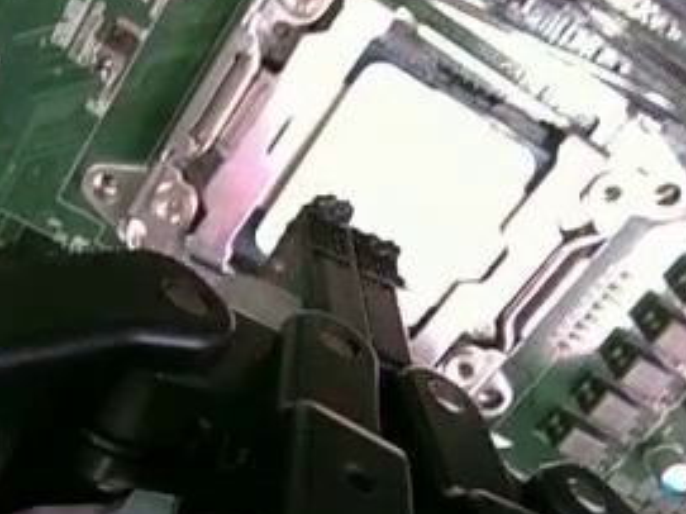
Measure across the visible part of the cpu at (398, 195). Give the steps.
Actual size ~ 4.2 cm
Endpoints: (309, 147), (498, 251)
Size in the image = sqrt((498 - 309)**2 + (251 - 147)**2) = 216 px
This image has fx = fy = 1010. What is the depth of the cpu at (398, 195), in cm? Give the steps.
Distance from the camera = focal length * actual size / size in the image = 1010 * 4.2 / 216 = 19.6 cm
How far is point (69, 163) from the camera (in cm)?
19.3
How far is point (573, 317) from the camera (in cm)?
20.9
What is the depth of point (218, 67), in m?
0.180
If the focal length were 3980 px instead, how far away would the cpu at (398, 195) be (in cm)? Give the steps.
Distance from the camera = focal length * actual size / size in the image = 3980 * 4.2 / 216 = 77.4 cm
